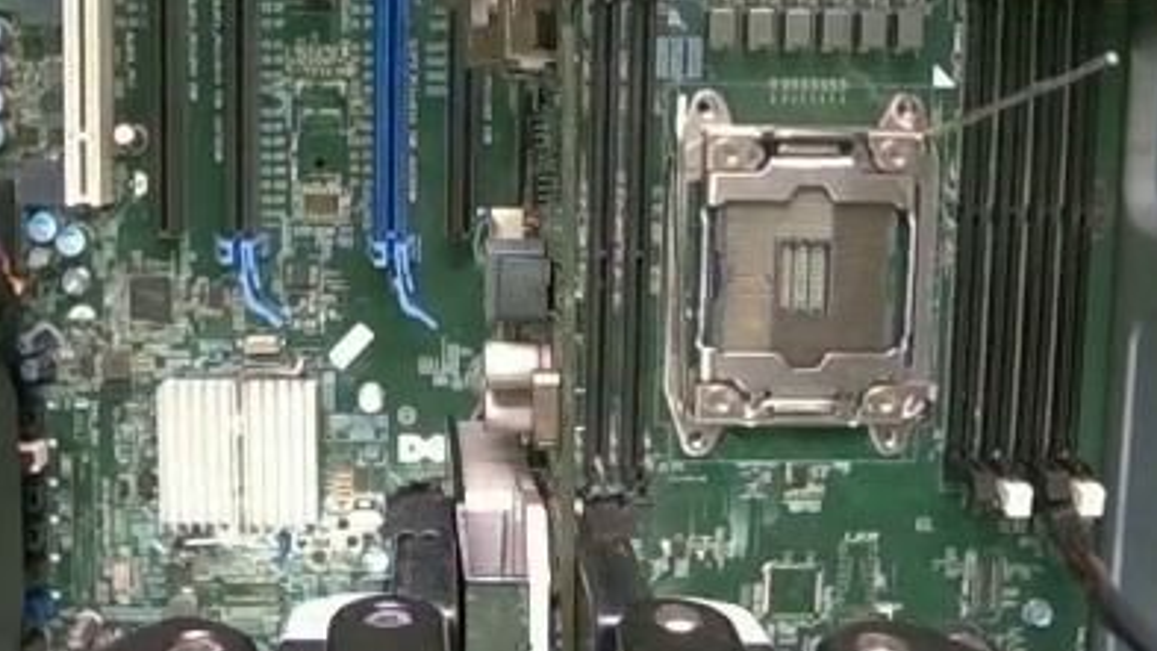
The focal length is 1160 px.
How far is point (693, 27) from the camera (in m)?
0.32
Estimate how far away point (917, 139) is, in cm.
32.0
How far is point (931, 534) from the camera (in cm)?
33.2
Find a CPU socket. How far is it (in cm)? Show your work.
Pixel: (802, 231)
Endpoints: (800, 128), (800, 428)
Apparent span = 428 - 128 = 300 px
Physical span ~ 8.4 cm
Distance from the camera = focal length * physical span / apparent span = 1160 * 8.4 / 300 = 32.5 cm
